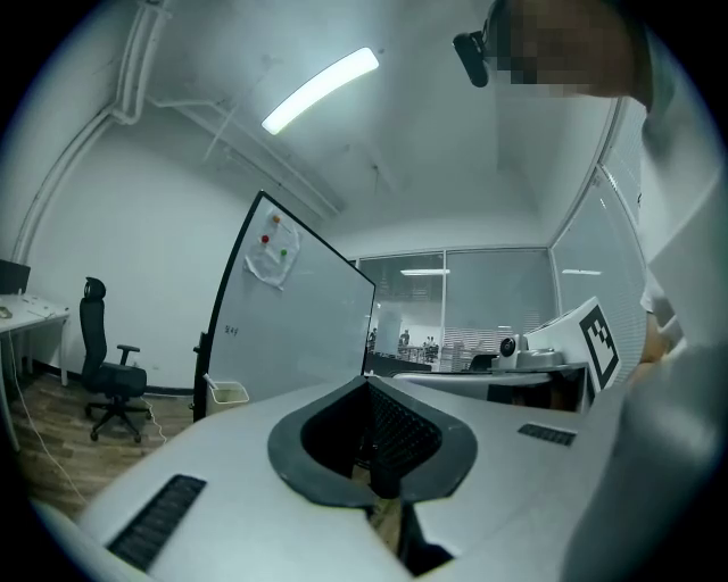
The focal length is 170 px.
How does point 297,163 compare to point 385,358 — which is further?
point 297,163

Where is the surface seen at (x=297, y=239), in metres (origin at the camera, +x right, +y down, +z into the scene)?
(-0.315, -0.259, 0.771)

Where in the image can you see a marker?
(211, 382)

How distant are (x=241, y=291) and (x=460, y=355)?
195.7cm

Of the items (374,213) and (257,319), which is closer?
(257,319)

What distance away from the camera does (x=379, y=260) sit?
244.3 cm

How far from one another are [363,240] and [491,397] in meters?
2.707

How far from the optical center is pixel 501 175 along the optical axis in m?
1.824

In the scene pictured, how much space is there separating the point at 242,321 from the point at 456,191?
9.368 feet

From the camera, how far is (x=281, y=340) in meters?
0.712

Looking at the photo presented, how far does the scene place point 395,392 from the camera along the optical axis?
0.086 metres

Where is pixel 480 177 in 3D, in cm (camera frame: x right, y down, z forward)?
(172.9, -171.5, 197.1)

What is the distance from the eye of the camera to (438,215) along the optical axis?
7.076 ft

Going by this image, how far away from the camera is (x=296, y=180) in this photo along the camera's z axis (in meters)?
2.498

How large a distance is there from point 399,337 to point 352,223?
6.685 ft

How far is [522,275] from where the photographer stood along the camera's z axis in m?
1.529

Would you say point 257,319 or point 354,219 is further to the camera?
point 354,219

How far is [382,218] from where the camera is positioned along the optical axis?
2576 millimetres
